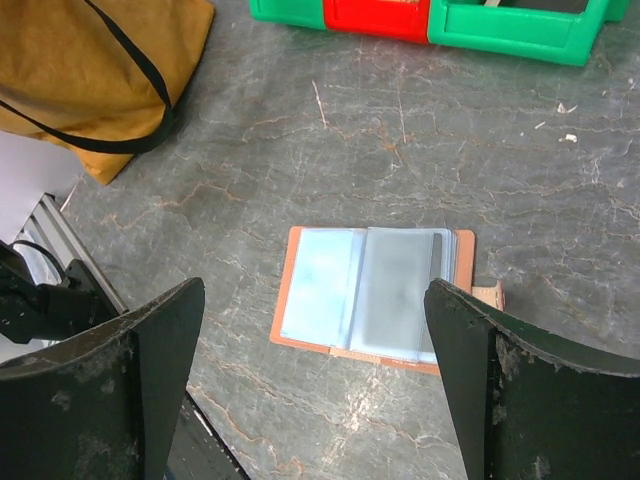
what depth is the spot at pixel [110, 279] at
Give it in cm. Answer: 50.0cm
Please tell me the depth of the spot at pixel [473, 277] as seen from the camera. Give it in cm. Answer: 27.7cm
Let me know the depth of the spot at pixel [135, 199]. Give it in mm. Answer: 526mm
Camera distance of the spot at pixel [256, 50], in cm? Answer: 48.8cm
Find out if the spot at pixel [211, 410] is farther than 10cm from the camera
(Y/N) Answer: Y
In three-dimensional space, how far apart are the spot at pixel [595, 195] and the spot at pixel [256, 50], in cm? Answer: 40.7cm
